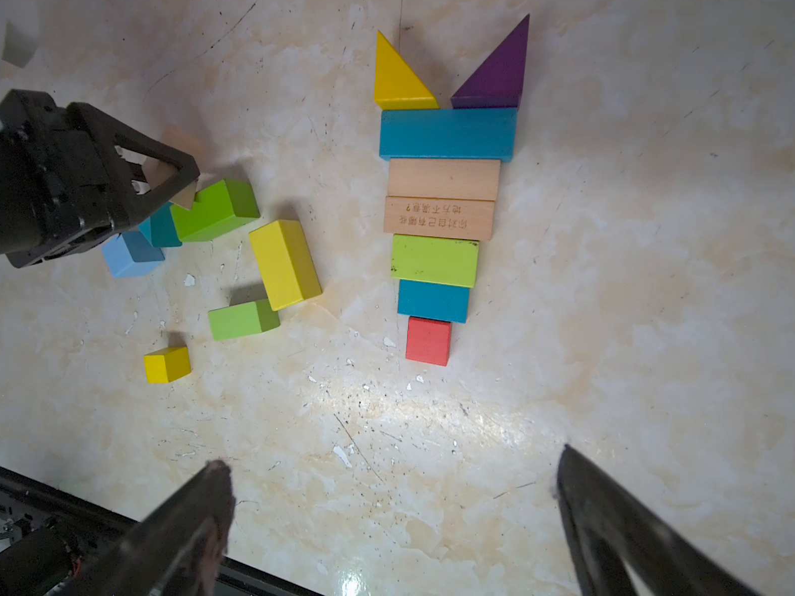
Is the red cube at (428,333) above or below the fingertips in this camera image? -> above
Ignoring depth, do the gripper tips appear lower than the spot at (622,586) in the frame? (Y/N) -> N
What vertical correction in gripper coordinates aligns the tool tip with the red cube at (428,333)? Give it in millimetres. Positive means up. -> -49
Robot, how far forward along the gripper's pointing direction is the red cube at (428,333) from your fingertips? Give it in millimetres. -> 139
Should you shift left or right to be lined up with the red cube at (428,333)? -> right
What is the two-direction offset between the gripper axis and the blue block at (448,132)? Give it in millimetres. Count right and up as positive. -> 33, 72
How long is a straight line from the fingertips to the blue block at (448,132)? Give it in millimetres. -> 195
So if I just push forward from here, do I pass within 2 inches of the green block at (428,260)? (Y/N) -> Y
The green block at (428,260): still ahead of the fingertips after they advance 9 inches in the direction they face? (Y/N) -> N
